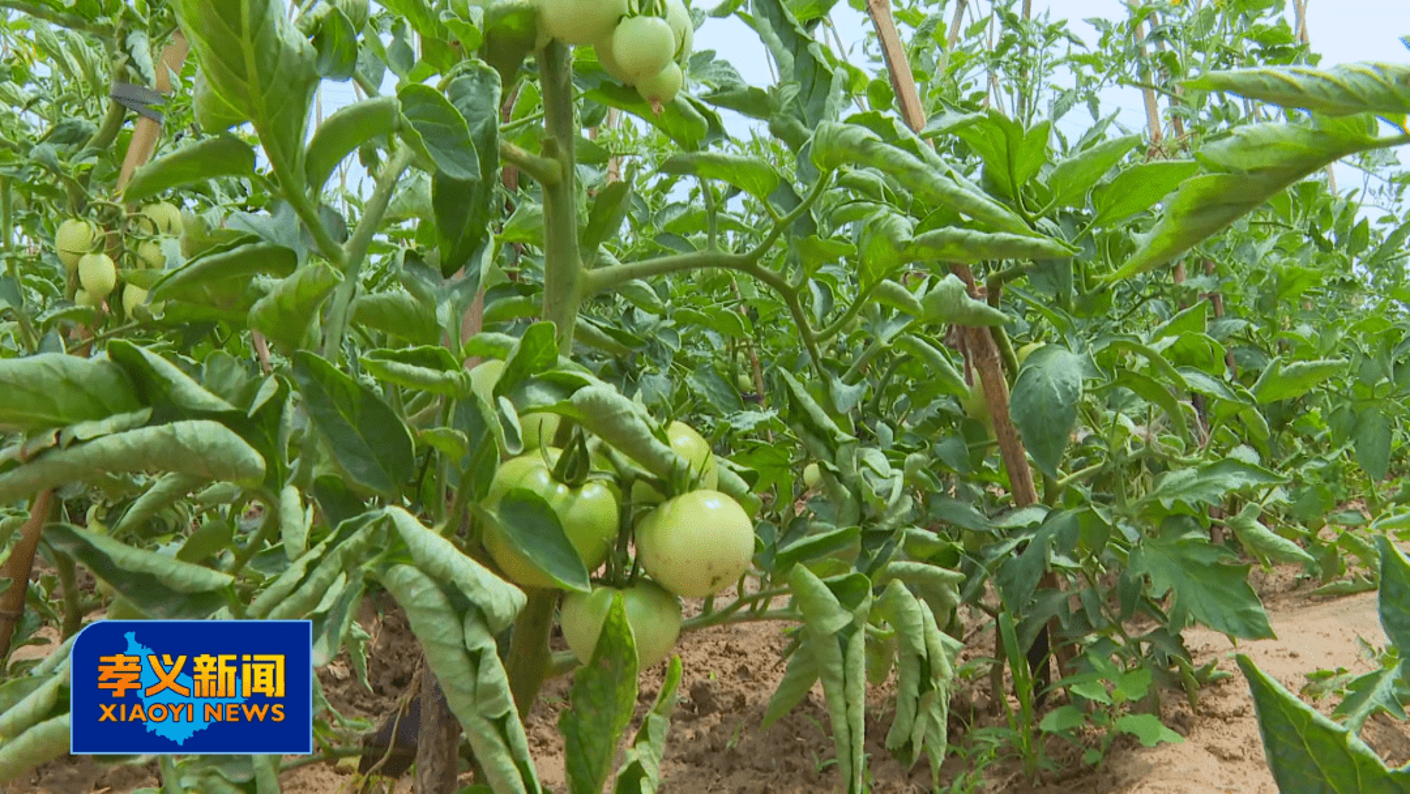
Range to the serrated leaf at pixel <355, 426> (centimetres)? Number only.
59.7

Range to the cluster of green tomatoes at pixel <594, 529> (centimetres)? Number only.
66.5

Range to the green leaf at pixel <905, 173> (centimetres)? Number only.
66.8

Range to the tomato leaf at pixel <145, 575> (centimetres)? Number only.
55.7

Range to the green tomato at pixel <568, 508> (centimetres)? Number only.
65.6

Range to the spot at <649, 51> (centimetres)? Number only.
63.3

